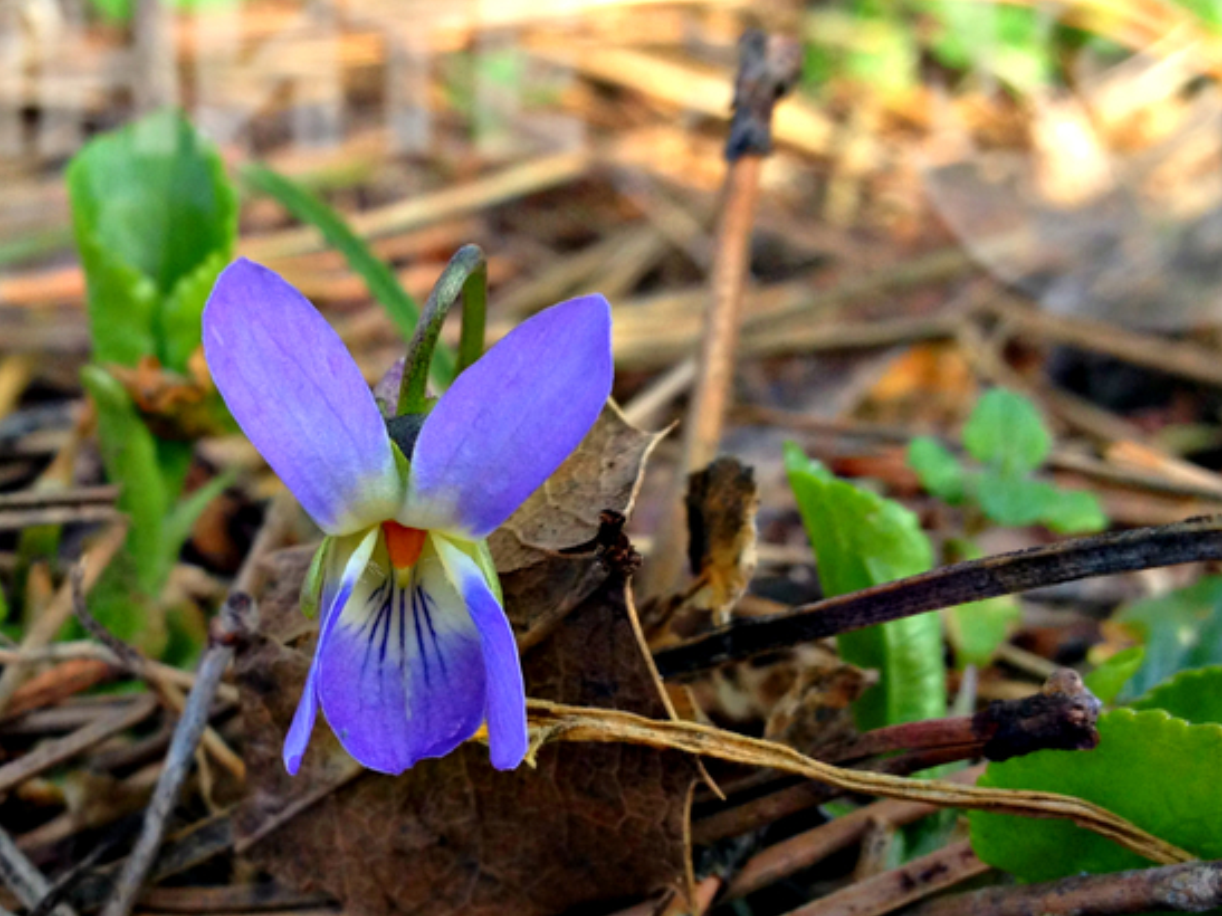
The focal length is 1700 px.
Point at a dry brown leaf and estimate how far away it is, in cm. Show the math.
Location: (461, 803)
Edges: (340, 901), (648, 436)
Span in the image = √((648 - 340)² + (901 - 436)²) = 558 px
Physical span ≈ 2.7 cm
Depth = focal length × physical span / span in the image = 1700 × 2.7 / 558 = 8.2 cm
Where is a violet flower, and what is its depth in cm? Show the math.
Location: (407, 510)
Edges: (287, 282), (438, 751)
Span in the image = √((438 - 287)² + (751 - 282)²) = 493 px
Physical span ≈ 2.0 cm
Depth = focal length × physical span / span in the image = 1700 × 2.0 / 493 = 6.9 cm
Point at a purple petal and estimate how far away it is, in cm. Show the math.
Location: (300, 398)
Edges: (224, 271), (374, 523)
Span in the image = √((374 - 224)² + (523 - 271)²) = 293 px
Physical span ≈ 1.2 cm
Depth = focal length × physical span / span in the image = 1700 × 1.2 / 293 = 7.0 cm
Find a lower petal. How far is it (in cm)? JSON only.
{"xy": [325, 631], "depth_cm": 6.8}
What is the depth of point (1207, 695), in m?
0.088
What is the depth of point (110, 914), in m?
0.089
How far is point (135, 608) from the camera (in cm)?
10.8
